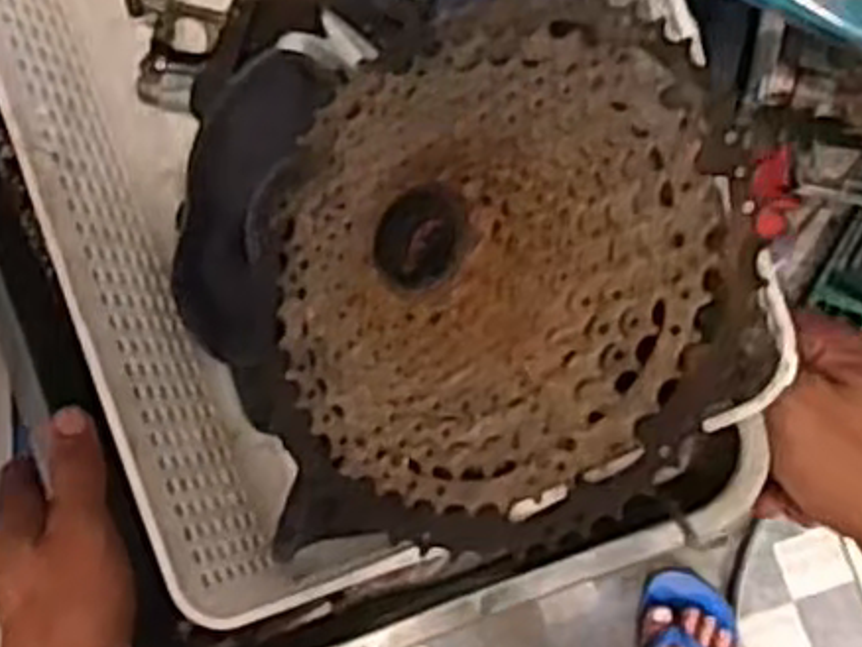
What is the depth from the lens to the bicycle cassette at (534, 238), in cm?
44.1
